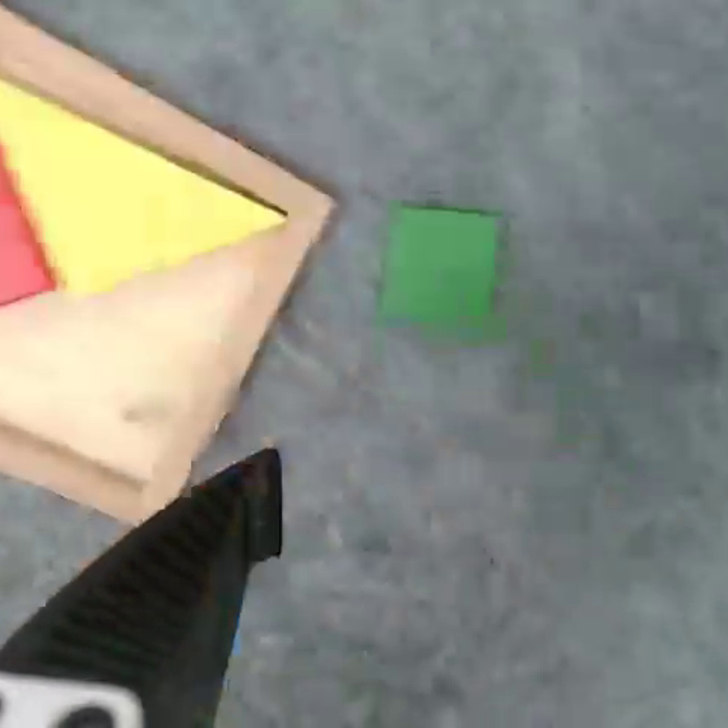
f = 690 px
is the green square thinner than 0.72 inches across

No

